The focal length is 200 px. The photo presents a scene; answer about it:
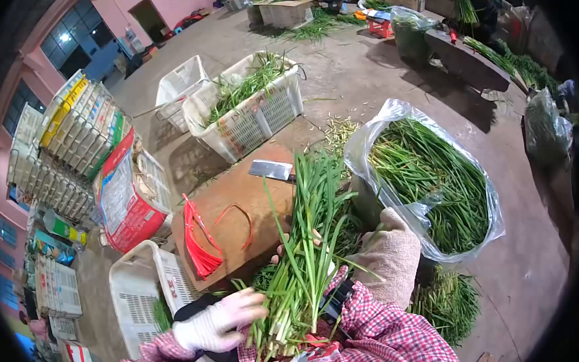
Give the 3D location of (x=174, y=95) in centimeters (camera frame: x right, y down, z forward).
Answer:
(-111.0, -82.8, 160.7)

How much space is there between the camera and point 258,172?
78.6 cm

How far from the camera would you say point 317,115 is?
1231 mm

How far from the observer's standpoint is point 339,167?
510mm

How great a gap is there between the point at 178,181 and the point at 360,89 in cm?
147.6

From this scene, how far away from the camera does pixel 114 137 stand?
1.16 m

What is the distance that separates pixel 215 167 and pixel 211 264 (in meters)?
0.78

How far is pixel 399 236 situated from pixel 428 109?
42.22 inches

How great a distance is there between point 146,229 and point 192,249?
1.278 feet

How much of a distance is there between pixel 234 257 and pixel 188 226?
0.803ft

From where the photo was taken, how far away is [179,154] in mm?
1439

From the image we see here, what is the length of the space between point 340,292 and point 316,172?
0.26m

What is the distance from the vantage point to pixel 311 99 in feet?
4.33

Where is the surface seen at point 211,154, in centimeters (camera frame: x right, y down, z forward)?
(-52.8, -18.2, 130.9)

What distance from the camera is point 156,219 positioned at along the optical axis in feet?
2.82

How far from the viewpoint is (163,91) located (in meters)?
1.44

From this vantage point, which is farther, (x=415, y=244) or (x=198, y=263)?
(x=198, y=263)

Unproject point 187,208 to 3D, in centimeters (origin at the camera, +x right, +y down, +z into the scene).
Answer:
(-41.5, 11.6, 75.8)

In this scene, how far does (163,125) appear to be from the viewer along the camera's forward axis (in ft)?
5.39
